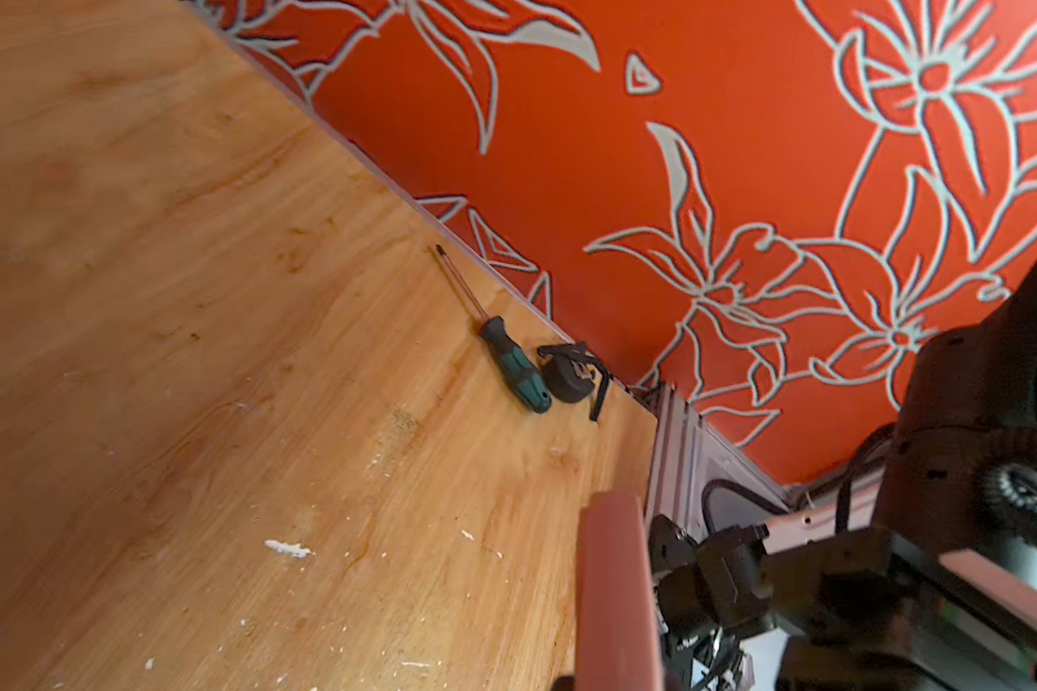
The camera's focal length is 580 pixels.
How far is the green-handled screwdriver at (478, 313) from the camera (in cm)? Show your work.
True size ≈ 20.0 cm
Edge pixels: (439, 257), (545, 411)
Size in pixels = sqrt((545 - 439)^2 + (411 - 257)^2) = 187 px
Distance from the camera = focal length * true size / size in pixels = 580 * 20.0 / 187 = 62.0 cm
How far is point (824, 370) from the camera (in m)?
0.773
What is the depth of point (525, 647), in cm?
47.4
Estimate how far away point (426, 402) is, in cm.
52.8
